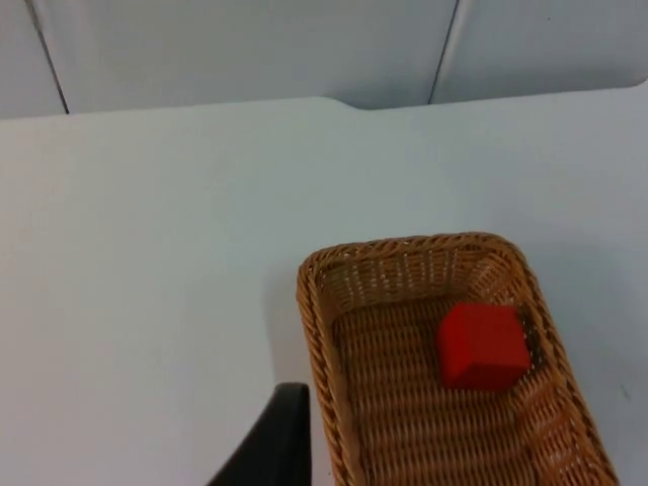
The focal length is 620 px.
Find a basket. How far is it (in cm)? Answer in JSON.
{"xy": [375, 299], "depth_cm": 51.7}
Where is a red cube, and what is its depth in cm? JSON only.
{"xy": [482, 349], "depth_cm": 44.7}
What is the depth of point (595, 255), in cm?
58.9
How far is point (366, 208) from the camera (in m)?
0.596
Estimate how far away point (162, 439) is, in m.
0.457
